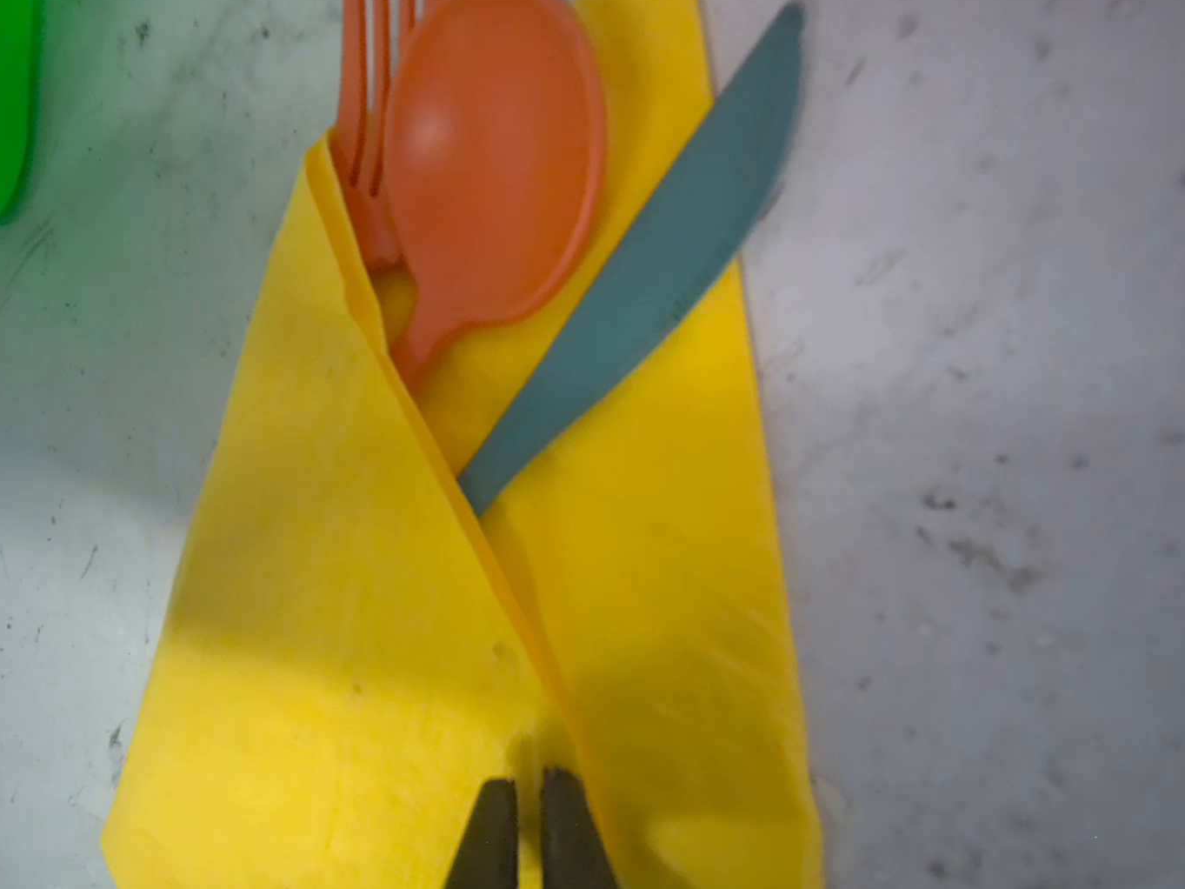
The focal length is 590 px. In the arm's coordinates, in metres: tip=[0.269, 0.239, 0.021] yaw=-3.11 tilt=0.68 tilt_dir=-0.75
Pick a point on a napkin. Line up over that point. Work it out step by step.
Napkin: at (330, 645)
Spot straight below the gripper: (538, 788)
Gap right in the picture: about -0.037 m
Gap up in the picture: about 0.020 m
Picture right, in the arm's axes = (cos(yaw), sin(yaw)) = (cos(-3.11), sin(-3.11)) = (-1.000, -0.032)
Picture up, in the arm's axes = (-sin(yaw), cos(yaw)) = (0.032, -1.000)
Move = gap right * picture right + gap up * picture up = -0.037 * (-1.000, -0.032) + 0.020 * (0.032, -1.000) = (0.038, -0.019) m
New position = tip + move = (0.269, 0.239) + (0.038, -0.019) = (0.307, 0.220) m
Distance to move = sqrt(0.038^2 + (-0.019)^2) = 0.042 m
Already lined up (within 0.02 m)? 0.042 >= 0.02, so no
